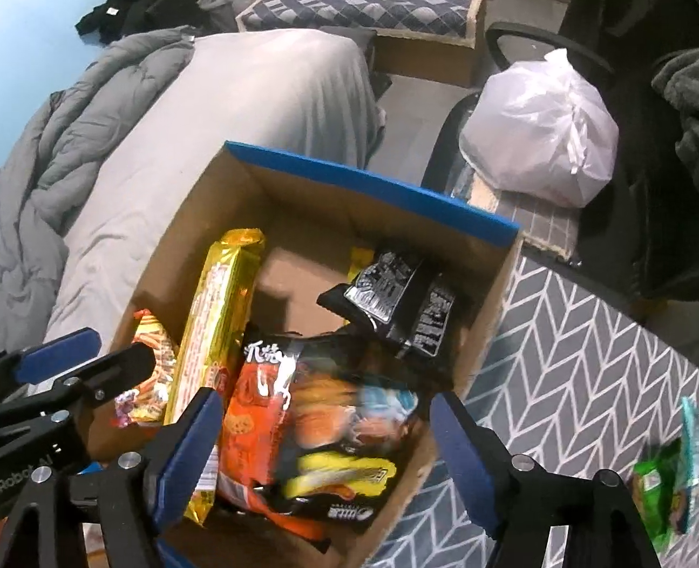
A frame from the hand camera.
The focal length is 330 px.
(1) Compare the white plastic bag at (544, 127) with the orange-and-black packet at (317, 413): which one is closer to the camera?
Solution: The orange-and-black packet
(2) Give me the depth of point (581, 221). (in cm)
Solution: 44.2 cm
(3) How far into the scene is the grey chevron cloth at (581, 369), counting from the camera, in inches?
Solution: 8.4 in
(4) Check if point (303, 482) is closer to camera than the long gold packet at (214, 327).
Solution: Yes
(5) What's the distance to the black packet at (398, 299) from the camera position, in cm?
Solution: 19.3 cm
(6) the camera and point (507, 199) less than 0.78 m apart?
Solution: Yes
